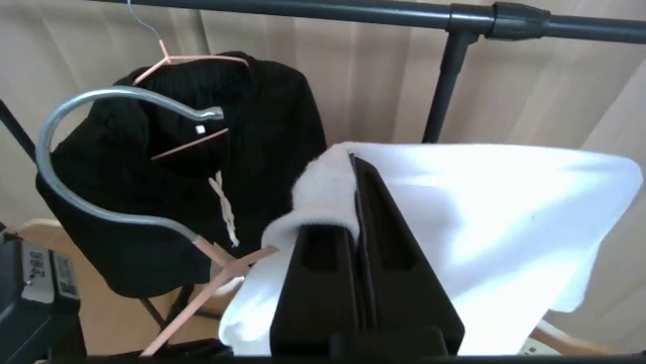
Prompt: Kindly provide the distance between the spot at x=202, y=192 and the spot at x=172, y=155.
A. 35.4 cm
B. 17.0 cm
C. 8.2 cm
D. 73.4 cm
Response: C. 8.2 cm

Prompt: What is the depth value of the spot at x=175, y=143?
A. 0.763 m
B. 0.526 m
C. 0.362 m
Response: B. 0.526 m

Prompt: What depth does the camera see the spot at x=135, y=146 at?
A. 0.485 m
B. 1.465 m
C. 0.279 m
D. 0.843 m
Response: A. 0.485 m

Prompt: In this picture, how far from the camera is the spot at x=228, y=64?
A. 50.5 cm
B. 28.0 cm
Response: A. 50.5 cm

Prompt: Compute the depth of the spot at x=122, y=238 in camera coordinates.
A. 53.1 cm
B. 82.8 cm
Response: A. 53.1 cm

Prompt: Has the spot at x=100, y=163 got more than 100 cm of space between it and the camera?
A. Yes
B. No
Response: B. No

